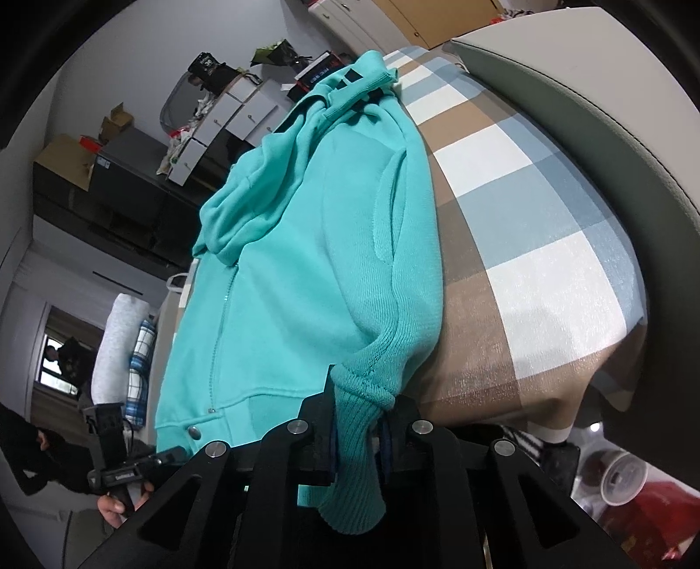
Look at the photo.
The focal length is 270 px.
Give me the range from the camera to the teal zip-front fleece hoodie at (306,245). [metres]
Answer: 0.226 metres
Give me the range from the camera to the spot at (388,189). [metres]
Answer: 0.177 metres
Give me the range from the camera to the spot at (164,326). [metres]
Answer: 0.456 metres
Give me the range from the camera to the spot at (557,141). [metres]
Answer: 0.121 metres
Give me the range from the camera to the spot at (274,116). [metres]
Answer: 1.205 metres
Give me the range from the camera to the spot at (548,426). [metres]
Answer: 0.095 metres
